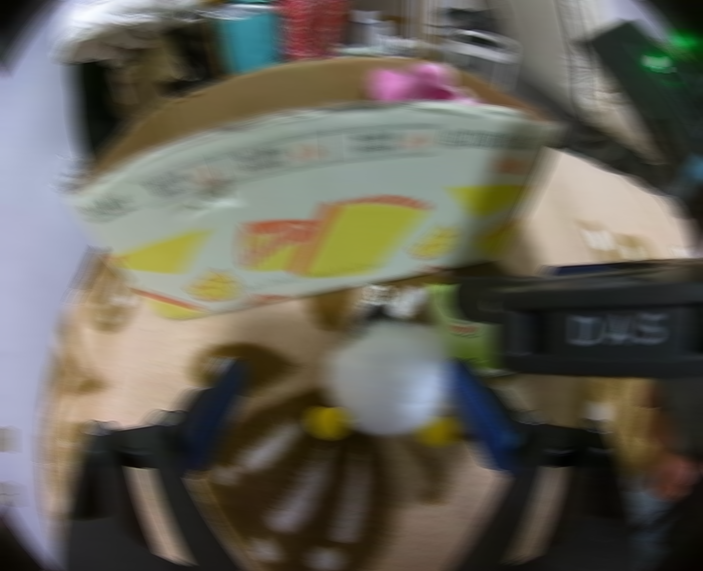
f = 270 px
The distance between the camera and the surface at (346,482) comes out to 11.4 centimetres.
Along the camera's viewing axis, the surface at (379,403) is 10.4 centimetres out.
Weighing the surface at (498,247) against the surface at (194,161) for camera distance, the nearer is the surface at (194,161).
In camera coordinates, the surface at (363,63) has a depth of 16.4 centimetres.
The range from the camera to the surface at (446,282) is 17.6 centimetres.
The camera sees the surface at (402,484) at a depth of 11.4 centimetres.
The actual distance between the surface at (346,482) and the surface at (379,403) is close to 5.7 centimetres.
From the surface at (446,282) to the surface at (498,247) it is 4.7 centimetres.
